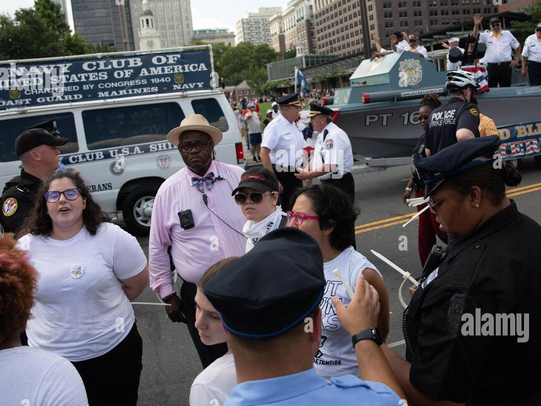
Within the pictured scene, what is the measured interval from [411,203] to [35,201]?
2472 millimetres

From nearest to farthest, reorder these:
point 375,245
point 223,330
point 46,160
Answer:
point 223,330
point 46,160
point 375,245

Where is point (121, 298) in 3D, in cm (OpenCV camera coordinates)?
(-83, 53, 312)

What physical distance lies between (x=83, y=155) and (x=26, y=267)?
6.73 meters

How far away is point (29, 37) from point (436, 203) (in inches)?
1220

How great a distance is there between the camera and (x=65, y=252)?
300 cm

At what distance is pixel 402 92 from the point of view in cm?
1025

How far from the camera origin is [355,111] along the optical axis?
10118mm

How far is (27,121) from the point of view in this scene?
330 inches

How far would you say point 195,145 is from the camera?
3.68 m

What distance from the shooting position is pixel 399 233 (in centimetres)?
756

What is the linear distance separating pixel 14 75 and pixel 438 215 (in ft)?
25.8

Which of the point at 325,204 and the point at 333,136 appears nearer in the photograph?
the point at 325,204

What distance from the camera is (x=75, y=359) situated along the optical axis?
2.96m

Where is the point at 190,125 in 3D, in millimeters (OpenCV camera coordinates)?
(-526, -517, 3670)

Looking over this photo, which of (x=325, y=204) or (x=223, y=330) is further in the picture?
(x=325, y=204)

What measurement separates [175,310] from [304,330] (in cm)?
246

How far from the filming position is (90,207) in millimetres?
3163

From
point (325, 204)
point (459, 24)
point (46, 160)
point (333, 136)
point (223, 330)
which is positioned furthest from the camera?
point (459, 24)

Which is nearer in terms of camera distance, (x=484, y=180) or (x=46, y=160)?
(x=484, y=180)

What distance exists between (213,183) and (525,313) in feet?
7.73

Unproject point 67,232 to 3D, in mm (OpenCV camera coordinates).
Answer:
(-1106, 161, 3077)

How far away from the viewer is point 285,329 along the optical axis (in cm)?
127
